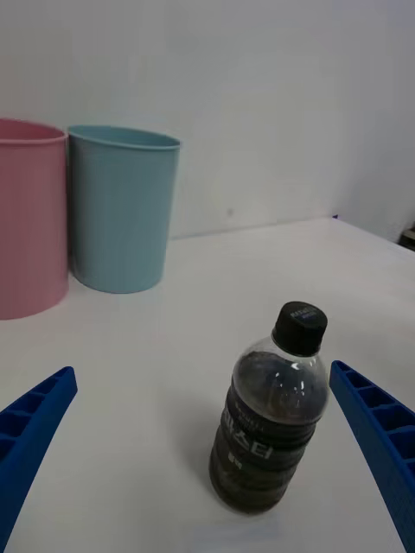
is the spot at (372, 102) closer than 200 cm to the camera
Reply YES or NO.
YES.
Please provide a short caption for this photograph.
Bottle Between Blue Gripper Fingers
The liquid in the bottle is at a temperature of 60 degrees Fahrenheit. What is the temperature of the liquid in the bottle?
The liquid in the bottle is at 60 degrees Fahrenheit.
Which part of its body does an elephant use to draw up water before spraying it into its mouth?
An elephant uses its trunk to draw up water.
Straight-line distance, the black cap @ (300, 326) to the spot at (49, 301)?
Approx. 37.5 cm.
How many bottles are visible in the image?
One bottle
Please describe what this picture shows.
A dark-labelled plastic bottle with a black cap stands on a white surface between two blue gripper fingers, with a pink container and a light blue container behind it.
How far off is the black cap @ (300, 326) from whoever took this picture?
Approx. 20.2 cm.
